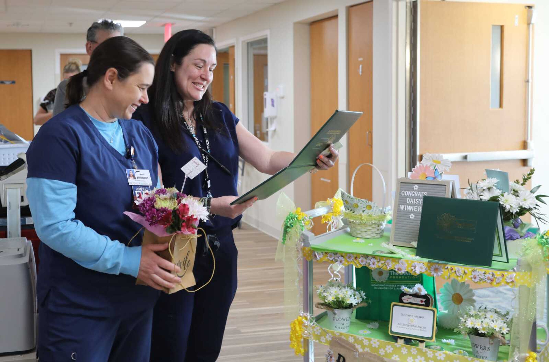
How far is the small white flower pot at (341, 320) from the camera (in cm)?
230.3
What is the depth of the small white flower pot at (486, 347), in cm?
204.1
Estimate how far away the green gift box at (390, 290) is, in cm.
241.4
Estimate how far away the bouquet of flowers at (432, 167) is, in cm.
221.7
